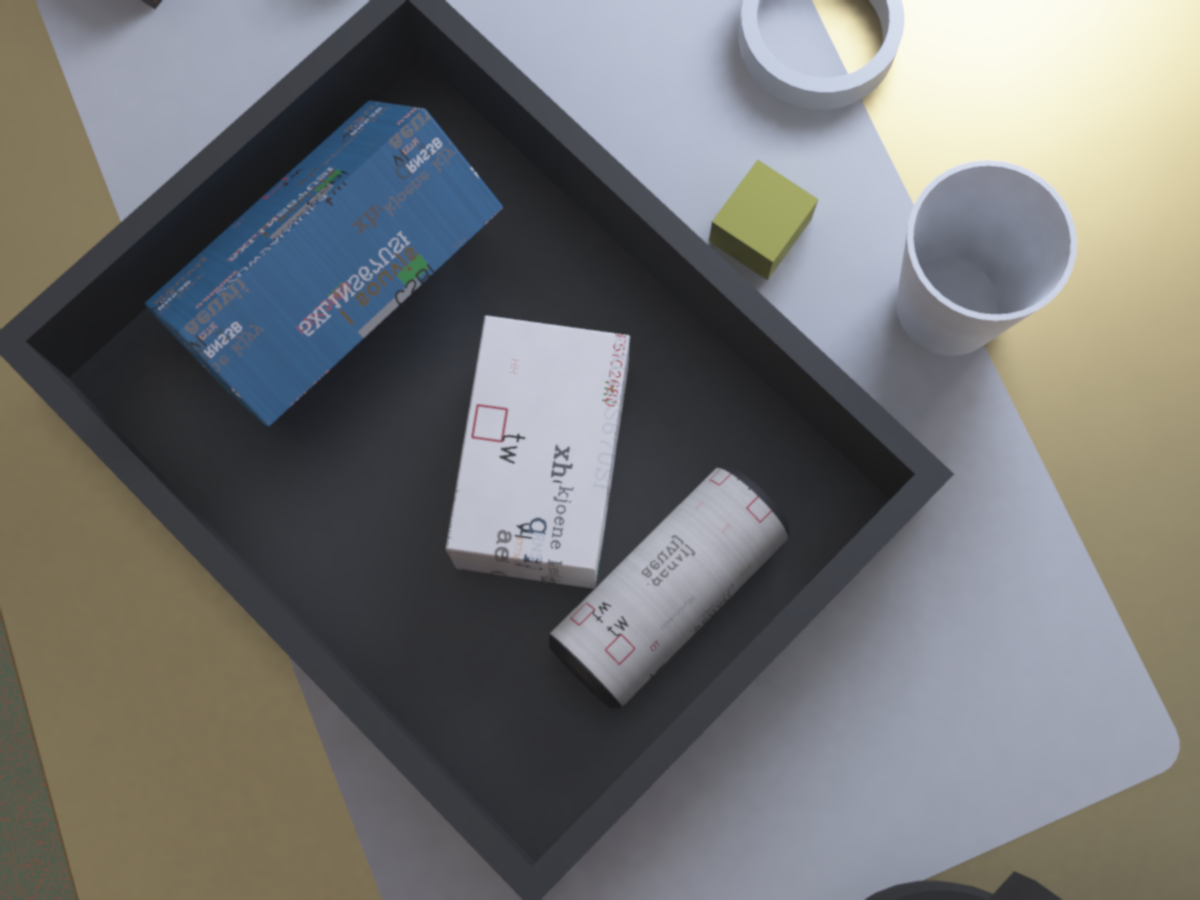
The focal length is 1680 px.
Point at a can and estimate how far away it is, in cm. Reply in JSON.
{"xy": [669, 586], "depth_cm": 85.8}
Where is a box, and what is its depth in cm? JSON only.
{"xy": [539, 452], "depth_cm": 86.2}
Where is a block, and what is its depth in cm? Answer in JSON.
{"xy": [762, 219], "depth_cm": 92.7}
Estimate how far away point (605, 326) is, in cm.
94.4
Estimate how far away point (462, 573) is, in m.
0.91
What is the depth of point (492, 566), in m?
0.89
